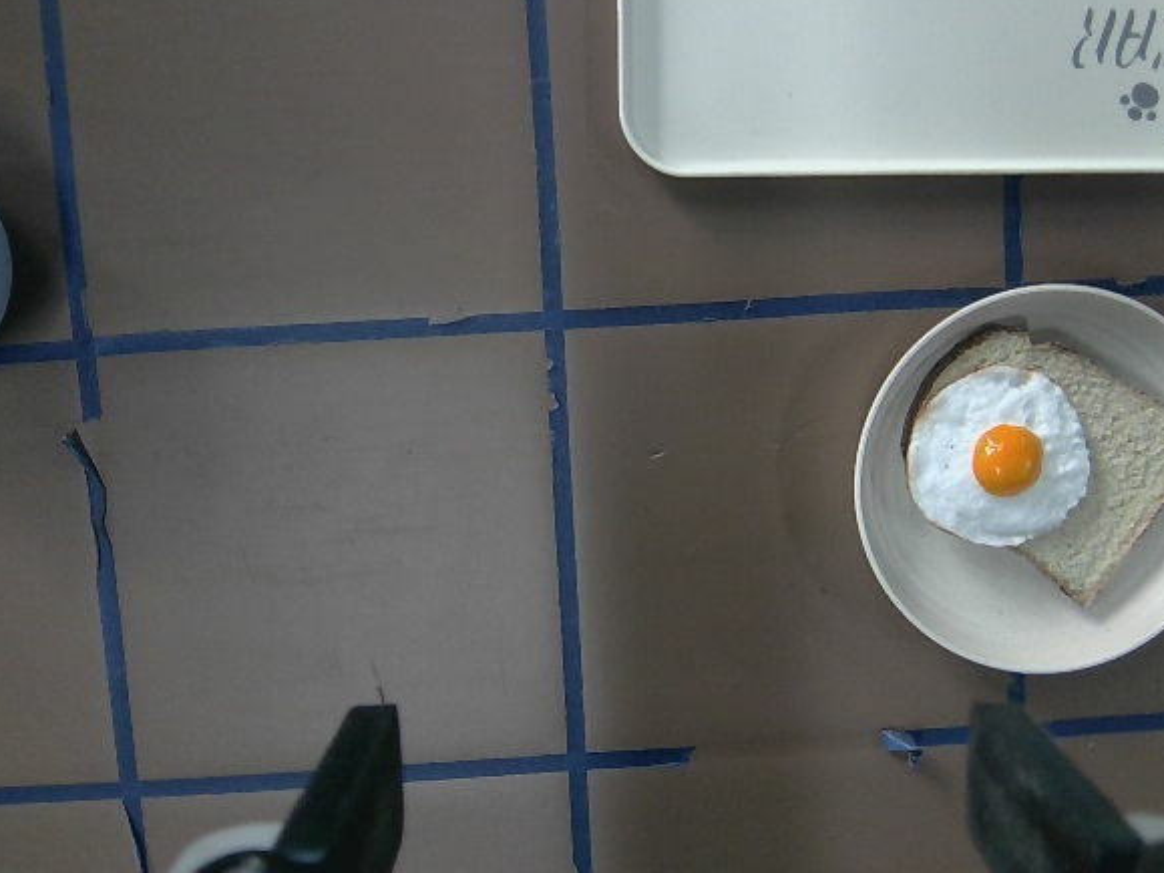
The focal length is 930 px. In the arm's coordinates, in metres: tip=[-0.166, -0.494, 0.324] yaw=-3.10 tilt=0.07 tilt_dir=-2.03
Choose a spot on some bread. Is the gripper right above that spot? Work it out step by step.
Bread: at (1146, 449)
Spot straight below the gripper: (611, 472)
Error right in the picture ≈ 0.272 m
Error up in the picture ≈ 0.008 m
Picture right, in the arm's axes = (cos(yaw), sin(yaw)) = (cos(-3.10), sin(-3.10)) = (-0.999, -0.042)
Picture up, in the arm's axes = (-sin(yaw), cos(yaw)) = (0.042, -0.999)
Move = error right · picture right + error up · picture up = 0.272 · (-0.999, -0.042) + 0.008 · (0.042, -0.999) = (-0.271, -0.019) m
New position = tip + move = (-0.166, -0.494) + (-0.271, -0.019) = (-0.437, -0.513) m
Length of the move = √((-0.271)² + (-0.019)²) = 0.272 m
Lined up (within 0.02 m)? 0.272 ≥ 0.02, so no
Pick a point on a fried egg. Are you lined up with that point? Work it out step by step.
Fried egg: at (998, 459)
Spot straight below the gripper: (611, 472)
Error right in the picture ≈ 0.188 m
Error up in the picture ≈ 0.006 m
Picture right, in the arm's axes = (cos(yaw), sin(yaw)) = (cos(-3.10), sin(-3.10)) = (-0.999, -0.042)
Picture up, in the arm's axes = (-sin(yaw), cos(yaw)) = (0.042, -0.999)
Move = error right · picture right + error up · picture up = 0.188 · (-0.999, -0.042) + 0.006 · (0.042, -0.999) = (-0.188, -0.014) m
New position = tip + move = (-0.166, -0.494) + (-0.188, -0.014) = (-0.354, -0.508) m
Length of the move = √((-0.188)² + (-0.014)²) = 0.189 m
Lined up (within 0.02 m)? 0.189 ≥ 0.02, so no
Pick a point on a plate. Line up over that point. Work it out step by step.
Plate: at (982, 600)
Spot straight below the gripper: (611, 472)
Error right in the picture ≈ 0.194 m
Error up in the picture ≈ -0.072 m
Picture right, in the arm's axes = (cos(yaw), sin(yaw)) = (cos(-3.10), sin(-3.10)) = (-0.999, -0.042)
Picture up, in the arm's axes = (-sin(yaw), cos(yaw)) = (0.042, -0.999)
Move = error right · picture right + error up · picture up = 0.194 · (-0.999, -0.042) + (-0.072) · (0.042, -0.999) = (-0.197, 0.064) m
New position = tip + move = (-0.166, -0.494) + (-0.197, 0.064) = (-0.363, -0.430) m
Length of the move = √((-0.197)² + 0.064²) = 0.207 m
Lined up before moving (within 0.02 m)? 0.207 ≥ 0.02, so no
